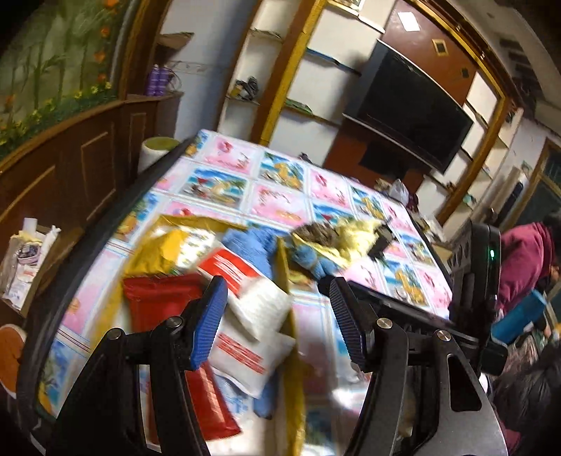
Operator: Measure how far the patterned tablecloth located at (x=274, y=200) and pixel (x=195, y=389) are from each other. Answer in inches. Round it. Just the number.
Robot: 15
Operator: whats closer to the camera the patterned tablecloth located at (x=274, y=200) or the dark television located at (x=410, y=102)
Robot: patterned tablecloth
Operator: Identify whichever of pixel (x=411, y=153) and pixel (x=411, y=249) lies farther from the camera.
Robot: pixel (x=411, y=153)
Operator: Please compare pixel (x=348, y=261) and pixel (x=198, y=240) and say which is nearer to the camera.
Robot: pixel (x=198, y=240)
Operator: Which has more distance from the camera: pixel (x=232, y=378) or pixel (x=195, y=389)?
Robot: pixel (x=232, y=378)
